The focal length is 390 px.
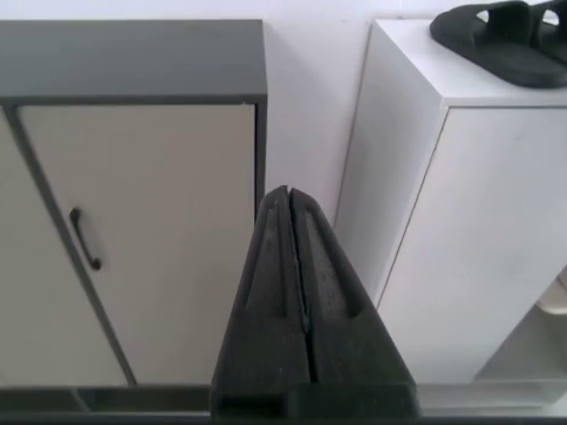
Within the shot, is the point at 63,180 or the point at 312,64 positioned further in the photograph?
the point at 312,64

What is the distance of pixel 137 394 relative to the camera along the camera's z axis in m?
0.83

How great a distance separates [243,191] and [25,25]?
0.41m

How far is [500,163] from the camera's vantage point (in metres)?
0.44

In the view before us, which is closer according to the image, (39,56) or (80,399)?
(39,56)

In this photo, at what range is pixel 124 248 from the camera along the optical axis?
1.624 feet

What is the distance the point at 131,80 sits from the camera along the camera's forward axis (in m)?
0.39

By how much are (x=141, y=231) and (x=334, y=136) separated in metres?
0.40

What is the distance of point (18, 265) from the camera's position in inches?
19.65

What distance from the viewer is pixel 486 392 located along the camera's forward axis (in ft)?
2.92

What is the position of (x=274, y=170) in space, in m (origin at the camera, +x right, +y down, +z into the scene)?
(-0.018, -0.081, 0.748)

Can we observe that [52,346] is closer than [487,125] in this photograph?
No

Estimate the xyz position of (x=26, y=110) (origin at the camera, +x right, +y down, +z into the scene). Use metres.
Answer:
(-0.258, -0.103, 0.367)

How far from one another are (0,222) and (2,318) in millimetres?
222

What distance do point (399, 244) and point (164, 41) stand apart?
0.40 metres

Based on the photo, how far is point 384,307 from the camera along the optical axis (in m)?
0.61

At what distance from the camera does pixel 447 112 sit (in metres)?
0.40

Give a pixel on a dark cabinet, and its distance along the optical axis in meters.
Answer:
(70, 71), 0.404 meters
